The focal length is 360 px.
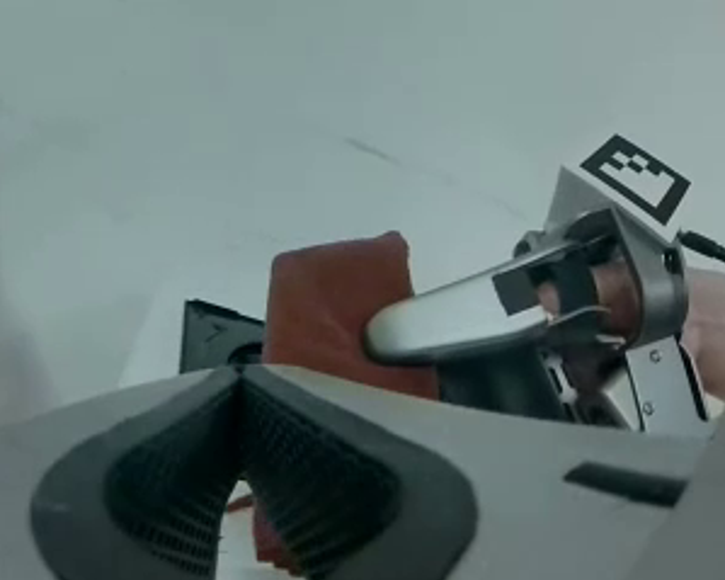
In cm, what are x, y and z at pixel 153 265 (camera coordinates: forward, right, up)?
(38.0, -23.7, 1.9)

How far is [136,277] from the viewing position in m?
0.377

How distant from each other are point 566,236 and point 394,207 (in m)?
0.310

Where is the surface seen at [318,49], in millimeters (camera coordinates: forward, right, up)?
(357, -34, 267)

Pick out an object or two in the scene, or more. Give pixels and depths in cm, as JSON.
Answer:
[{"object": "cloth", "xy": [338, 302], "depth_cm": 18.9}]

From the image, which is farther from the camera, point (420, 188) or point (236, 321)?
point (420, 188)

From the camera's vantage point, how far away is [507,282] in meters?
0.171

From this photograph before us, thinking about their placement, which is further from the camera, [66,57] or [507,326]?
[66,57]

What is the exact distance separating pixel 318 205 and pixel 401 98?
0.549 feet

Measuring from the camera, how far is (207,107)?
0.333 m

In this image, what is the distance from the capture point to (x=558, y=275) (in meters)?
0.178

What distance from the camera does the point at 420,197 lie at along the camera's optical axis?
48.6 centimetres

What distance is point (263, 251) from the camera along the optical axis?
0.427 metres

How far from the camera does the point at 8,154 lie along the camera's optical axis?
0.256m

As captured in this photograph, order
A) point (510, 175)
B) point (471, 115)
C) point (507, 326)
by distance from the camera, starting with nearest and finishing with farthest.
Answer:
point (507, 326) < point (471, 115) < point (510, 175)

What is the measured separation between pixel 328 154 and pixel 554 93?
382mm

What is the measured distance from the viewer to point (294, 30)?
0.337 m

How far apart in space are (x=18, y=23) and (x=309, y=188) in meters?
0.396
